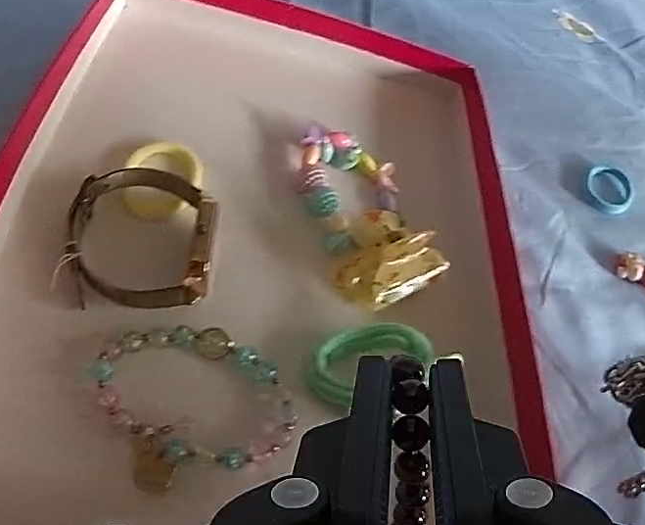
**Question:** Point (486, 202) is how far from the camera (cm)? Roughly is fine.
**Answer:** Looks like 28 centimeters.

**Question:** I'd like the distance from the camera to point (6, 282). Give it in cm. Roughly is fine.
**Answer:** I'd estimate 20 centimeters.

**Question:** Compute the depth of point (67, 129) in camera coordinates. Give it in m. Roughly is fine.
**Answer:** Roughly 0.25 meters from the viewpoint.

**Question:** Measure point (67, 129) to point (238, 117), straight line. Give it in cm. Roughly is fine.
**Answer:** They're about 8 centimeters apart.

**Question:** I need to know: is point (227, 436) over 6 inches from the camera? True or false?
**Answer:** true

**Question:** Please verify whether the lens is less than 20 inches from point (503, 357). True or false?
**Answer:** true

